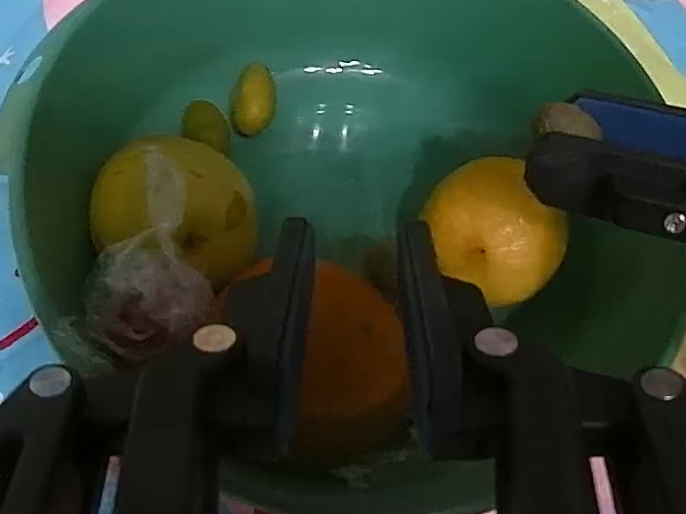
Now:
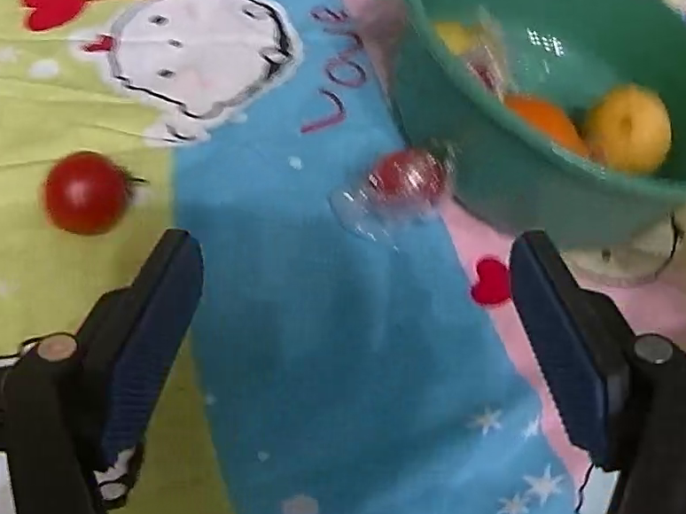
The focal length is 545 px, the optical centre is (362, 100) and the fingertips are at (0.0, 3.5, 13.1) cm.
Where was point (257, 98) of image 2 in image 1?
out of view
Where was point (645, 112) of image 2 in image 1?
[507, 231]
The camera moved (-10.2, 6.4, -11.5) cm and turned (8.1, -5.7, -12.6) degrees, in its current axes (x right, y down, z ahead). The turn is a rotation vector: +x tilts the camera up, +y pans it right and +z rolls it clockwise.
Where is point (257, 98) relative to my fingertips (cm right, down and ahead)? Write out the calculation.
Same point in image 1: out of view, so can't triangulate
Depth by eye ≈ 26.6 cm
Right of the camera = (x − centre x) × depth ÷ focal length = (257 − 362) × 26.6 ÷ 545 = -5.1 cm
Down from the camera = (y − centre y) × depth ÷ focal length = (98 − 100) × 26.6 ÷ 545 = -0.1 cm
From the fingertips = (right, down, depth) − fingertips = (-5.1, -0.1, 26.6) − (0.0, 3.5, 13.1) = (-5.1, -3.6, 13.5) cm
If I closed now, would that point be between the fingertips? no
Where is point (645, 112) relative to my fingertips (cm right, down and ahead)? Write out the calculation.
Same point in image 1: (507, 231)
Lens distortion: noticeable, but triangulation still works here
Corrected for the turn = (507, 231) rotated by (-8.1, 5.7, 12.6) degrees = (531, 359)
Shift in y = 359 − 112 = 247 px
Pixels from centre = 359 − 100 = 259 px
Depth = (focal length × move down − pixels from centre × move ahead) ÷ shift = (545 × 6.4 − 259 × (-11.5)) ÷ 247 = (3488 − (-2978.5)) ÷ 247 = 6466.5 ÷ 247 = 26.2 cm
Right of the camera ≈ 15.0 cm
Down from the camera ≈ 0.7 cm
From the fingertips = (right, down, depth) − fingertips = (15.0, 0.7, 26.2) − (0.0, 3.5, 13.1) = (15.0, -2.8, 13.1) cm
If I closed now, would that point be between the fingertips? no
